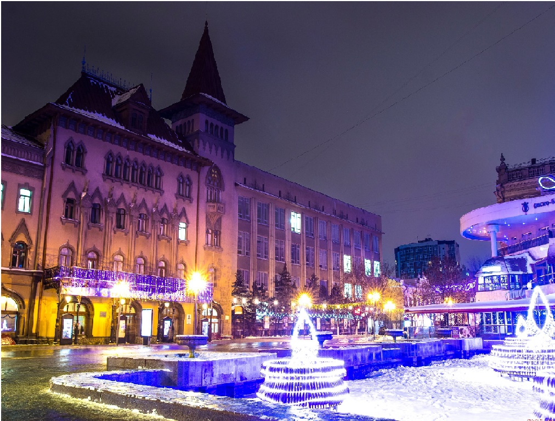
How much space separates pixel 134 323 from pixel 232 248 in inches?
575

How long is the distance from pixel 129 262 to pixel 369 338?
779 inches

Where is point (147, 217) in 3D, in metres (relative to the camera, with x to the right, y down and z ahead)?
(-10.75, 0.57, 42.97)

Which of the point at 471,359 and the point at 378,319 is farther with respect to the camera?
the point at 378,319

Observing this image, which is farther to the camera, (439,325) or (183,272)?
(439,325)

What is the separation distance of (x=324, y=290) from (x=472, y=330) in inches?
1021

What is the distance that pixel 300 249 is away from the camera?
63.2m

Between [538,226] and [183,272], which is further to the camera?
[538,226]

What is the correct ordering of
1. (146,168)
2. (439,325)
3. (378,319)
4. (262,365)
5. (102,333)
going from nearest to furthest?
(262,365), (102,333), (146,168), (439,325), (378,319)

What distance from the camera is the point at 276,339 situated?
152 feet

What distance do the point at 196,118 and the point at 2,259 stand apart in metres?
24.5

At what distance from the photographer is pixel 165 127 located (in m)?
48.8

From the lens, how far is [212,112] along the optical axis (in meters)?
52.4

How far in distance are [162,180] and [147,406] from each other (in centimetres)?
3937

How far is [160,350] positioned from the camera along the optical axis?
26016 millimetres

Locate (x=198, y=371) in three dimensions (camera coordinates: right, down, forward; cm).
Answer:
(-198, 404, 1298)

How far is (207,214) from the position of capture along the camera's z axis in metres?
49.5

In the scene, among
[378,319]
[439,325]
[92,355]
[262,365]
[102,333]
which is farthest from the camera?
[378,319]

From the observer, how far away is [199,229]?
4778cm

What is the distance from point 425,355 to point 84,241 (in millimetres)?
24822

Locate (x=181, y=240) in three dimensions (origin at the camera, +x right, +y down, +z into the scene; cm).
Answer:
(-844, 264, 4575)

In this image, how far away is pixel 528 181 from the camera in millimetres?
71500

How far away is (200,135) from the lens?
5019 cm
